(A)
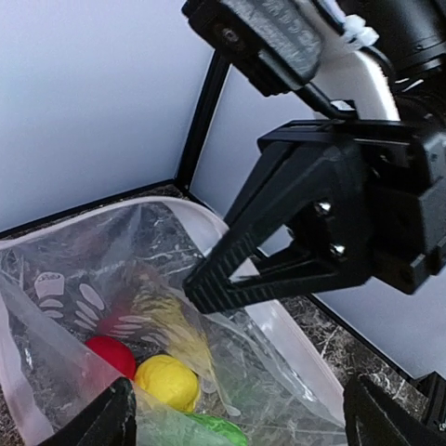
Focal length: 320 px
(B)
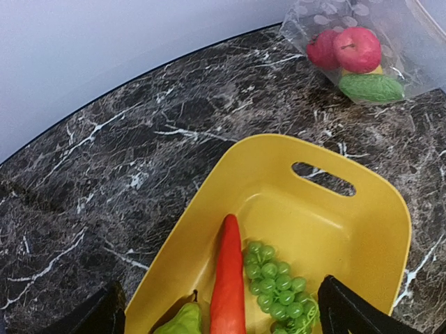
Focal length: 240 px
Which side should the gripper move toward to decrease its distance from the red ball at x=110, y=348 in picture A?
left
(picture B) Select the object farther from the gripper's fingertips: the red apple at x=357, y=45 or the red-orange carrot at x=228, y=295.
the red apple
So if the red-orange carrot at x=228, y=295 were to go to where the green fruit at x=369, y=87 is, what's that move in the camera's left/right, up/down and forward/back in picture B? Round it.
22 cm to the right / 27 cm up / 5 cm forward
